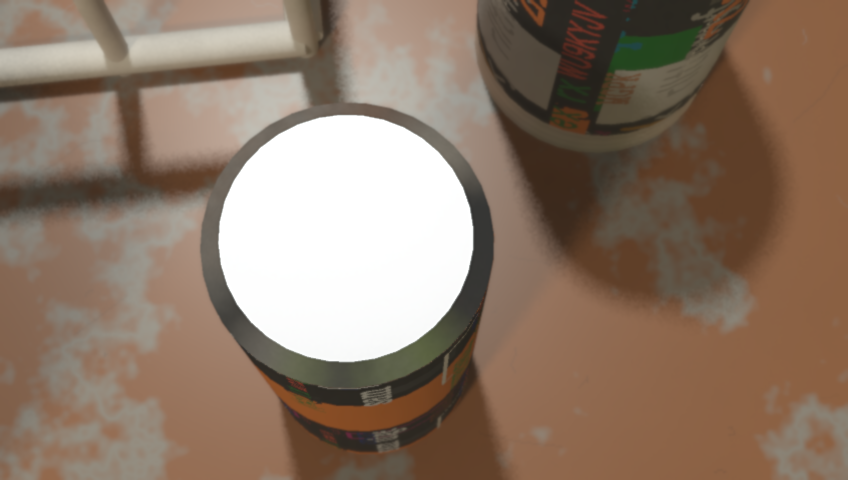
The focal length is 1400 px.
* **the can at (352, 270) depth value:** 9.7 inches
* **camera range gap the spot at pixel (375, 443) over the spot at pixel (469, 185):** 3.5 inches
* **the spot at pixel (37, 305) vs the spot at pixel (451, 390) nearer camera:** the spot at pixel (451, 390)
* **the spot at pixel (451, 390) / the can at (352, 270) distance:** 3.1 inches
